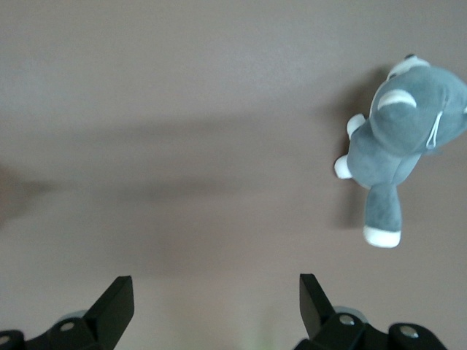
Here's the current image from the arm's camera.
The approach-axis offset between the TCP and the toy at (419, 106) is 0.179 meters.
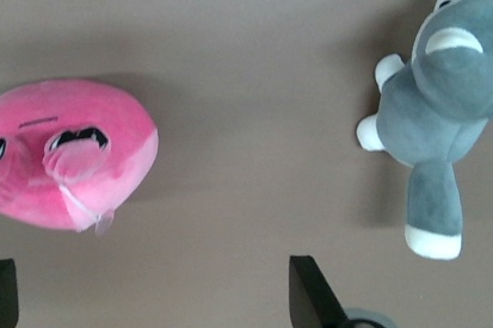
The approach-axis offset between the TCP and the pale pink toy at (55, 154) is 0.180 meters.
